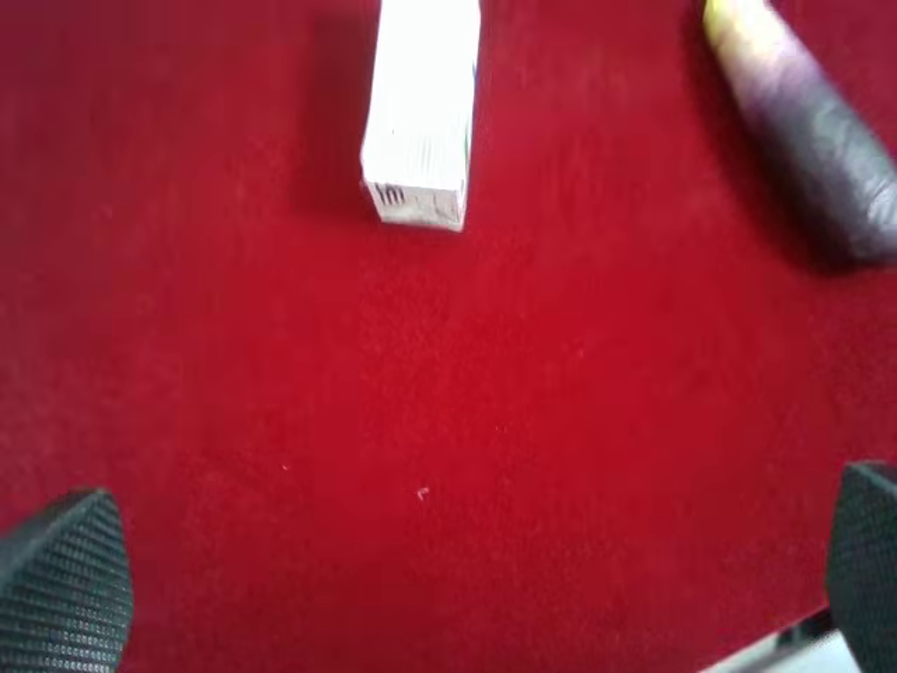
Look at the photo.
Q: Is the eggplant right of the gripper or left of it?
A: right
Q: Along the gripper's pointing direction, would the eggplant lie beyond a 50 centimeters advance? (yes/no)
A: no
